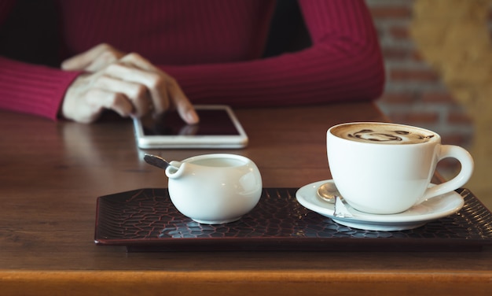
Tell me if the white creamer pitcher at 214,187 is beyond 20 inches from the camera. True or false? true
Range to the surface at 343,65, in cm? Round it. 164 centimeters
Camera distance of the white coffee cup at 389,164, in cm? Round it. 87 centimeters
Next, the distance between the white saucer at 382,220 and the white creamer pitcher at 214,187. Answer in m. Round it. 0.15 meters
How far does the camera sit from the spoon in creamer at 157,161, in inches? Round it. 36 inches
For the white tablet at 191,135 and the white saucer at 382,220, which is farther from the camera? the white tablet
